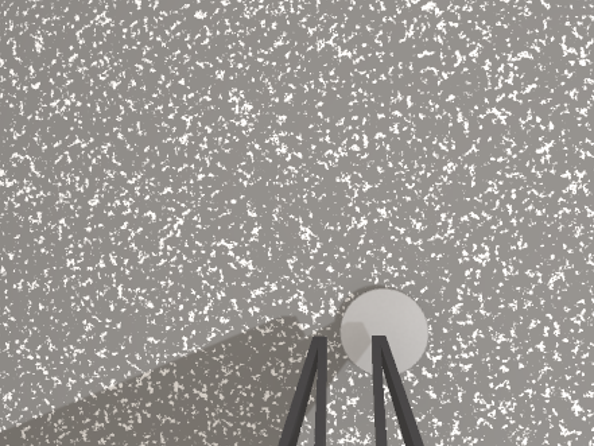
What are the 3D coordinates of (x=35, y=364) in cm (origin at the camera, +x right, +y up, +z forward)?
(-6.0, -3.2, 15.3)

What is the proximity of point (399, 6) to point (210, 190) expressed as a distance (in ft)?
0.185

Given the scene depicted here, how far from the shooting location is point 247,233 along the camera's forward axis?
144 millimetres

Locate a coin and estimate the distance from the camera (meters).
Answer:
(387, 321), 0.137 meters

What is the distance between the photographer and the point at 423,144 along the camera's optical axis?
0.452 feet

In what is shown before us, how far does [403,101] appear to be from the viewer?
0.139m

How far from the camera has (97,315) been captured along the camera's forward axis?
150mm

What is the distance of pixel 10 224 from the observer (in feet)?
0.505

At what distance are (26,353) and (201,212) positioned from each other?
0.172 feet

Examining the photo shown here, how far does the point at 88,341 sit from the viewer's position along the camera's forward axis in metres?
0.151

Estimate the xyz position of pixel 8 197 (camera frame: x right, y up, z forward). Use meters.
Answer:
(-0.066, 0.006, 0.154)

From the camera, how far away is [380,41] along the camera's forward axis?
0.140 metres

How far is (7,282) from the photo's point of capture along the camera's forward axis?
0.154 m

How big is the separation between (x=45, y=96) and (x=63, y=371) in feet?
0.205
